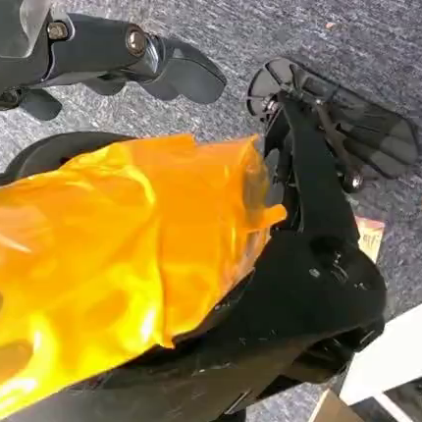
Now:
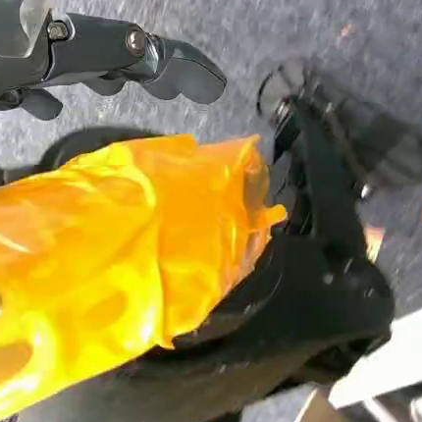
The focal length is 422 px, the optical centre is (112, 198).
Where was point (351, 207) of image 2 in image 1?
[342, 199]
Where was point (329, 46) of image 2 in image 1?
[314, 40]
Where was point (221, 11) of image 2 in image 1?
[205, 13]
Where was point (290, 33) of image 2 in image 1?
[275, 30]
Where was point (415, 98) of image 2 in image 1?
[404, 87]
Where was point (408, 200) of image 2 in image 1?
[405, 190]
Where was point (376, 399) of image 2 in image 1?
[386, 395]
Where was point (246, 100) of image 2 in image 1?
[237, 100]
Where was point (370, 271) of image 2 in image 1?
[362, 263]
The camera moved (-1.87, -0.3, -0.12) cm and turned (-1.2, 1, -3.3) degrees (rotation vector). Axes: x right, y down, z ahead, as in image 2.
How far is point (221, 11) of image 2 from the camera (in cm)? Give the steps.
Match in image 1: (205, 13)
Lens distortion: small
With the camera's turn undone = (205, 13) rotated by (1.2, -1, 3.3) degrees = (209, 9)
Parallax in x = 209 - 221 = -12 px
Pixels from centre = 209 - 112 = 97 px
Depth = (focal length * move right - pixels from centre * move ahead) / parallax = (422 * (-1.87) - 97 * (-0.12)) / (-12) = (-789.14 - (-11.64)) / (-12) = -777.5 / (-12) = 64.8 cm
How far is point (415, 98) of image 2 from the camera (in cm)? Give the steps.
Match in image 1: (404, 87)
Lens distortion: too large to triangulate
Estimated depth: about 51.8 cm
